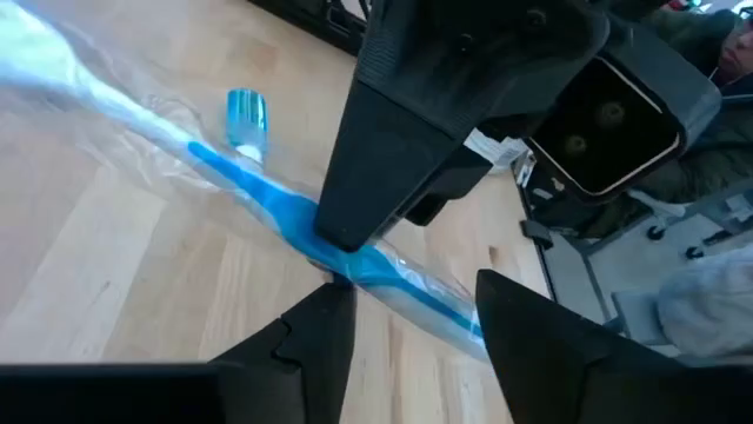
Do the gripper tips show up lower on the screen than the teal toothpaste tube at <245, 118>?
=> yes
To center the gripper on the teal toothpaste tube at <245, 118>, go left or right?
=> left
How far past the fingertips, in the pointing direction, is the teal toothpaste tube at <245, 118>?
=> approx. 0.244 m
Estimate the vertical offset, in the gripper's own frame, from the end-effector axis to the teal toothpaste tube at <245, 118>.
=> up by 0.022 m
